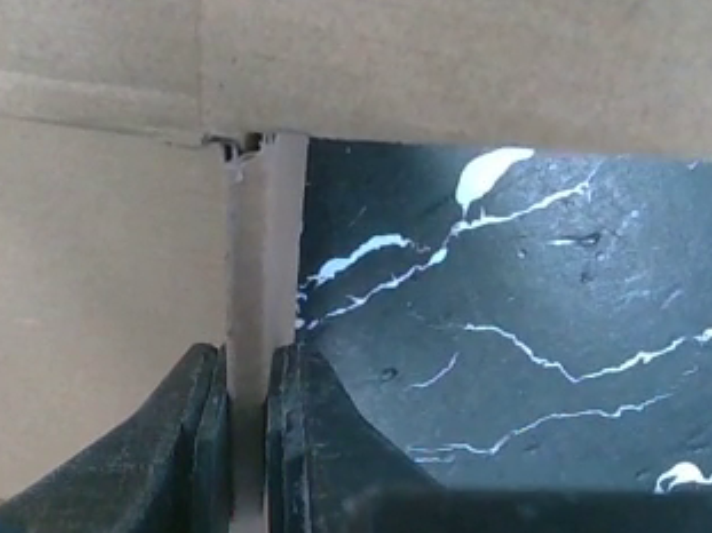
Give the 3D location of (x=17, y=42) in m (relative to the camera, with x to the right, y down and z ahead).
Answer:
(-0.033, -0.022, 0.085)

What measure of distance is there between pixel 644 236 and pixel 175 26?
0.174m

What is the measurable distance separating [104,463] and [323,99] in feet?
0.136

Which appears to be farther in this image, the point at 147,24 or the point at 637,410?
the point at 637,410

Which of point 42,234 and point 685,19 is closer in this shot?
point 685,19

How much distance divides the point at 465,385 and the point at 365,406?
0.091ft

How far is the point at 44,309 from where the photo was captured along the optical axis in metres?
0.228

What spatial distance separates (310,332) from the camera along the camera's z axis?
241 millimetres

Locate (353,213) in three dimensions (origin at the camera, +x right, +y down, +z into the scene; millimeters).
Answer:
(-1, -14, 233)

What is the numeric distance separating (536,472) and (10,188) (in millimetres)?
157

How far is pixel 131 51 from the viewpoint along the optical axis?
8.4 centimetres

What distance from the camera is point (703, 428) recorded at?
24.3 centimetres

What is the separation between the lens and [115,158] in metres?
0.215

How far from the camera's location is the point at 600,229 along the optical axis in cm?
23.1

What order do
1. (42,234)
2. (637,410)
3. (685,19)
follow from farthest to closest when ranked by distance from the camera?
(637,410)
(42,234)
(685,19)

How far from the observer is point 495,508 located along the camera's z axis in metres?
0.034

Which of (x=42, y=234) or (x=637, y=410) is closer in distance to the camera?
(x=42, y=234)

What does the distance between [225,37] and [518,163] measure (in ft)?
0.511

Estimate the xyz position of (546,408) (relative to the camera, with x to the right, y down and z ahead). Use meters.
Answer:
(0.050, 0.038, 0.243)

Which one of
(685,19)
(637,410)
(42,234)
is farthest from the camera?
(637,410)

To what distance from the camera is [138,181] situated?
21.7cm

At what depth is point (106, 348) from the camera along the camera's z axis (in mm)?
230

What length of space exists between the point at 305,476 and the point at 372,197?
0.150 metres
